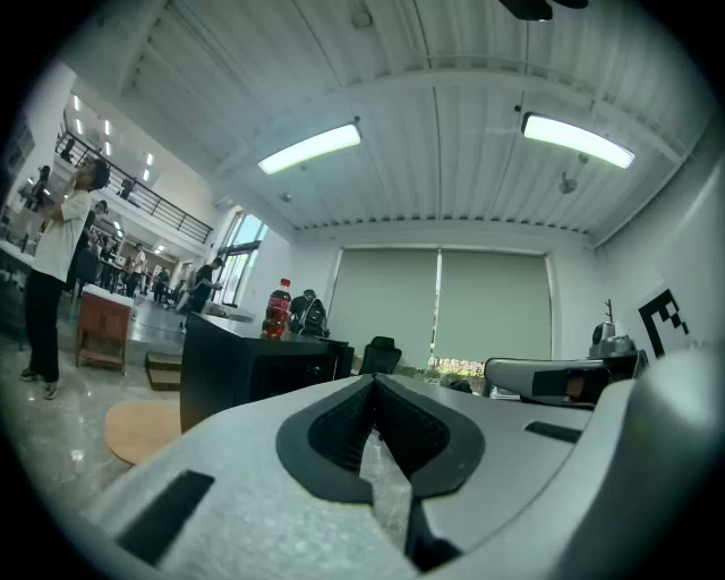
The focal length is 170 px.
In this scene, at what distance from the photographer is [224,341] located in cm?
29.0

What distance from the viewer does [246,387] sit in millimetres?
272

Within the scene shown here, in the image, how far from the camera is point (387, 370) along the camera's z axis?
1994mm

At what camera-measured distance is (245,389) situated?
0.270 m

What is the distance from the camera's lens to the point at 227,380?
27.2 centimetres

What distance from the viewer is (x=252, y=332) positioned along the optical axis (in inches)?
14.30
